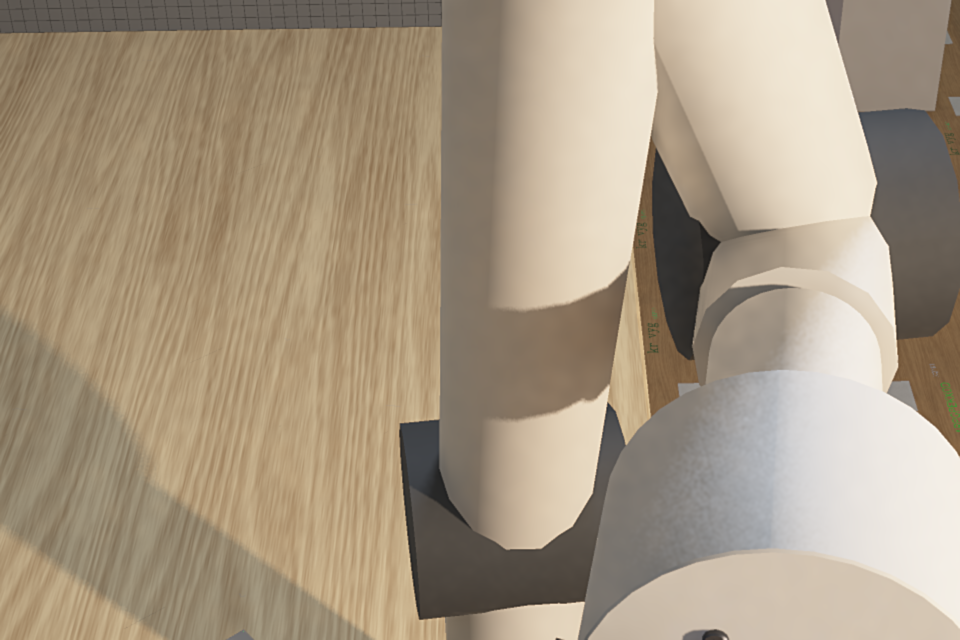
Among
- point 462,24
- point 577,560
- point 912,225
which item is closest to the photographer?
point 462,24

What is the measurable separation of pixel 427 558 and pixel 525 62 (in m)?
0.23

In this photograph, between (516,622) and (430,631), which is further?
(430,631)

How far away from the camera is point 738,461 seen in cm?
32.3

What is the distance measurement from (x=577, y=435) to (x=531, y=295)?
0.08 metres

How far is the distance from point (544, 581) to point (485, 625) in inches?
1.43

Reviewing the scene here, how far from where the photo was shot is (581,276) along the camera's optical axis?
1.400ft

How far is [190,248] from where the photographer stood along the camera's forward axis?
1.00 metres

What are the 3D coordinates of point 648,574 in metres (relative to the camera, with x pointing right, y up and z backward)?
(0.030, -0.045, -0.306)

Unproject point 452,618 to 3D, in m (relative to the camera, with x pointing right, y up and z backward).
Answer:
(-0.010, -0.103, -0.594)

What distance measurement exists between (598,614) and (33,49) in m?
0.99

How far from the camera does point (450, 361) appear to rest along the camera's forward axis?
18.91 inches

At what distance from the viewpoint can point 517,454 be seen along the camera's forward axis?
49.7 centimetres

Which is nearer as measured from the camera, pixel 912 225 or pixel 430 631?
pixel 912 225

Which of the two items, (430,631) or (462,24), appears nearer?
(462,24)

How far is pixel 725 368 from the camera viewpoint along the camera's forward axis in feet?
1.31

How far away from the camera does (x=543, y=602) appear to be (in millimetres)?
568

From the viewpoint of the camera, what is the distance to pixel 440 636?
29.52 inches

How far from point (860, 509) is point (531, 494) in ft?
0.71

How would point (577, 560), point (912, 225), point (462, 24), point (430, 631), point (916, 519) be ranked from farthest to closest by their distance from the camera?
point (430, 631) > point (577, 560) > point (912, 225) > point (462, 24) > point (916, 519)

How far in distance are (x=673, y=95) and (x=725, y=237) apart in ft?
0.24

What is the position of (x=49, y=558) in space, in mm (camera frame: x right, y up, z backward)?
(-199, -110, -795)

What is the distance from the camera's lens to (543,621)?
22.78 inches
